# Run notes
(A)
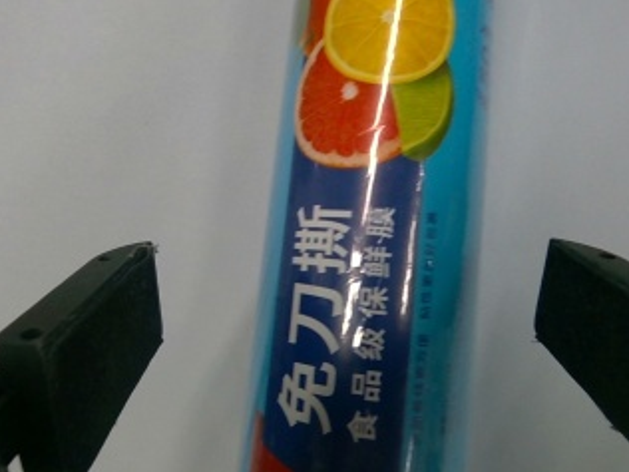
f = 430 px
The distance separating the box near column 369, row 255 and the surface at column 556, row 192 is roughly 90 millimeters.
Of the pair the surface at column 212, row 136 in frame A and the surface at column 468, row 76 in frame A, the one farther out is the surface at column 212, row 136 in frame A.
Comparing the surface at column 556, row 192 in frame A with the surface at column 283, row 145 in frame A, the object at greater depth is the surface at column 556, row 192 in frame A.
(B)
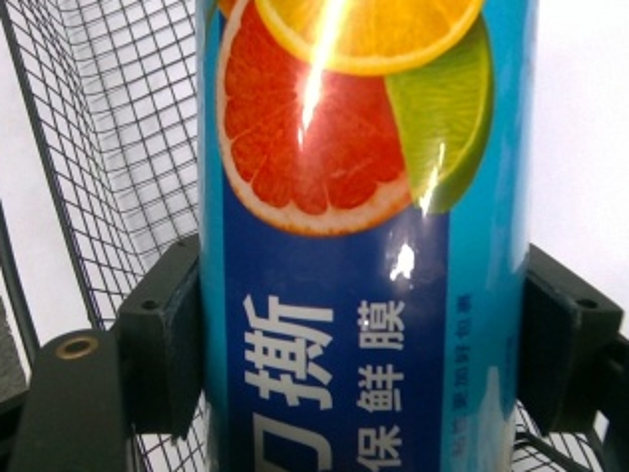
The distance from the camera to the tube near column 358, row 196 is 57 millimeters.
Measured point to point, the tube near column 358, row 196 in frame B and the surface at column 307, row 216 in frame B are 7 millimeters apart.
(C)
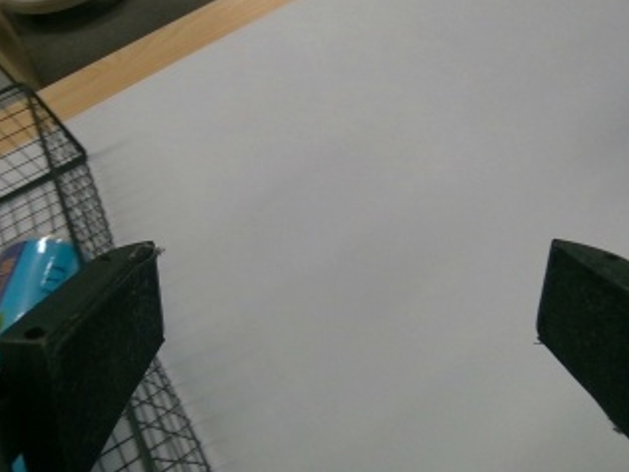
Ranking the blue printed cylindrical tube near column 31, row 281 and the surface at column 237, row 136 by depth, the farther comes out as the surface at column 237, row 136.
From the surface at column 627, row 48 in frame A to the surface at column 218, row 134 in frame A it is 147 millimeters.
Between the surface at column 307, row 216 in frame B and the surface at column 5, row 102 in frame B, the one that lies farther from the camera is the surface at column 5, row 102 in frame B.
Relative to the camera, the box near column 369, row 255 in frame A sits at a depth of 95 millimeters.
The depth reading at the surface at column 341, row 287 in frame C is 263 millimeters.
